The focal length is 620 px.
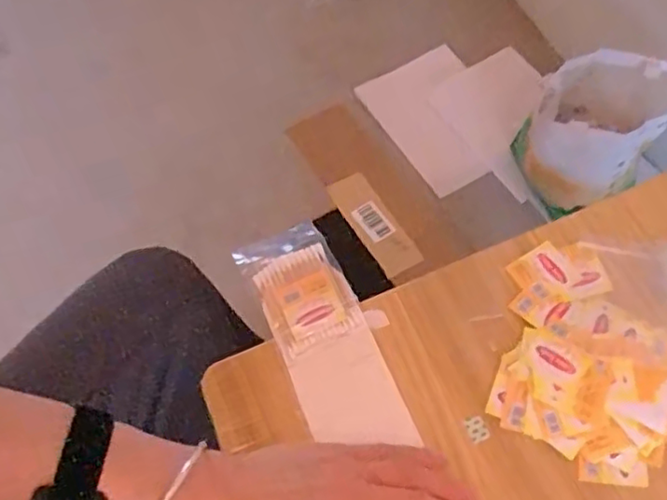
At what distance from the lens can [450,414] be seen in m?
0.43

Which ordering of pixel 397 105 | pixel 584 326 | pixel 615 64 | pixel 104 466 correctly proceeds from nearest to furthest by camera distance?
1. pixel 104 466
2. pixel 584 326
3. pixel 615 64
4. pixel 397 105

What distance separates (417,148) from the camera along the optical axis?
210.6 cm

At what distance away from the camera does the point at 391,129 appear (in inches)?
80.40

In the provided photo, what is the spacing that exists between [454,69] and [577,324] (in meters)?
1.57

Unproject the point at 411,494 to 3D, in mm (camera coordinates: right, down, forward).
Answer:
(47, 146, 364)

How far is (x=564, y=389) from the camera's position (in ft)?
1.37

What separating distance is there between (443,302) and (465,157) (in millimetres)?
1727

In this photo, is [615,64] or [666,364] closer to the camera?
[666,364]

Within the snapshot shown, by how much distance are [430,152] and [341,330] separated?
1.73 m

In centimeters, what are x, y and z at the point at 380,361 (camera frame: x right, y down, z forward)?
(3.4, 8.1, 44.7)

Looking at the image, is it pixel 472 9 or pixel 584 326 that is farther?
pixel 472 9

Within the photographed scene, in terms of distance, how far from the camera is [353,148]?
1633 mm

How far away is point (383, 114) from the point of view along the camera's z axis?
2000 mm

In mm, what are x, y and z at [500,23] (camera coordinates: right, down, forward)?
(646, -872, 2350)

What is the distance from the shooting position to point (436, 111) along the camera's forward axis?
201.2cm

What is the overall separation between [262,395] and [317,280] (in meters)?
0.10

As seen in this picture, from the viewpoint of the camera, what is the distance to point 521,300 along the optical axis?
45.9cm

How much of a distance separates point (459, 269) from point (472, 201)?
0.99m

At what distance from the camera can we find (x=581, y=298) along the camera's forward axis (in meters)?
0.46

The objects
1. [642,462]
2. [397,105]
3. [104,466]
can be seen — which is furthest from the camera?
[397,105]

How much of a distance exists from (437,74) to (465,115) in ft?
0.58

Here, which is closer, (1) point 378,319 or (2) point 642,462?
(2) point 642,462
